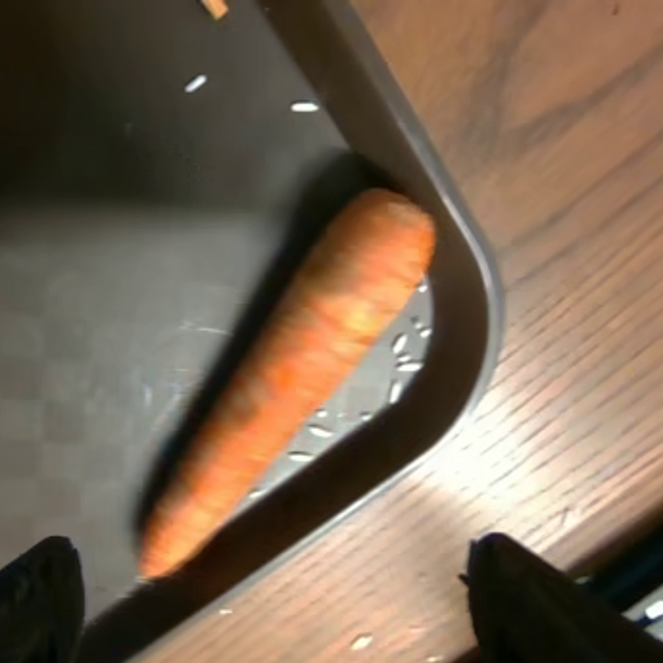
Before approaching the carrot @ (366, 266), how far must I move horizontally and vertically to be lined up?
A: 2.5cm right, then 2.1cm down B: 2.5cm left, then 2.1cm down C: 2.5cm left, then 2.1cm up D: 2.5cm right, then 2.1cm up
D
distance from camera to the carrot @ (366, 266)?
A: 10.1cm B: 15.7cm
B
